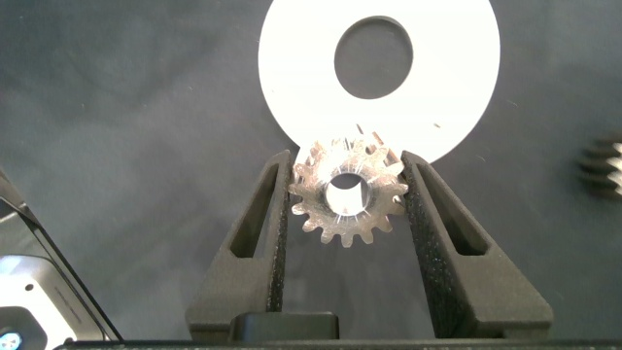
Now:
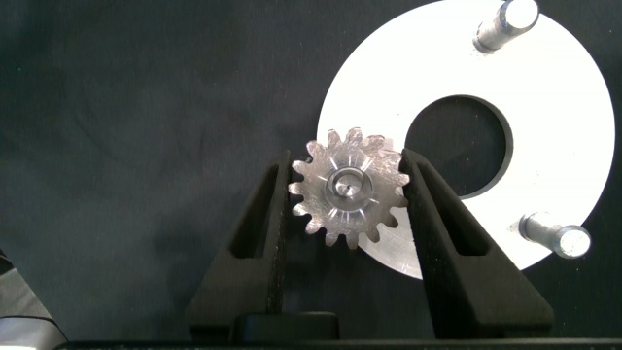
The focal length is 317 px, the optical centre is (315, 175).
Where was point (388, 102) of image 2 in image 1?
[315, 24]
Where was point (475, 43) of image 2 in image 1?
out of view
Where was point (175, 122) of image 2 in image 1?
[150, 55]
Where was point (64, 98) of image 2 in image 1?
[59, 41]
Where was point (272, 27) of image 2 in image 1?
out of view
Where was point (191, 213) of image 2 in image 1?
[164, 132]
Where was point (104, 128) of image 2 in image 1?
[92, 65]
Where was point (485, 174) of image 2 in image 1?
[398, 82]
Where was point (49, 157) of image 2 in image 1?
[46, 92]
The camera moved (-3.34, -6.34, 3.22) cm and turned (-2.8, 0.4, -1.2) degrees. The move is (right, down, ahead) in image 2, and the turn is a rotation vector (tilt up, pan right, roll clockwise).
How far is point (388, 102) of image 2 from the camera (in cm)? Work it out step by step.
Same point in image 1: (315, 24)
Lens distortion: small
Without the rotation = (315, 24) rotated by (2.8, -0.4, 1.2) degrees = (316, 5)
Parallax in y = 5 − 102 = -97 px
Pixels from centre = 5 − 175 = -170 px
Depth = (focal length × move down − pixels from centre × move ahead) ÷ parallax = (317 × (-6.34) − (-170) × 3.22) ÷ (-97) = (-2009.78 − (-547.4)) ÷ (-97) = -1462.38 ÷ (-97) = 15.1 cm
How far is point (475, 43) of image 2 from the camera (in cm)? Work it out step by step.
Same point in image 1: out of view, so can't triangulate
Estimated depth ≈ 13.9 cm
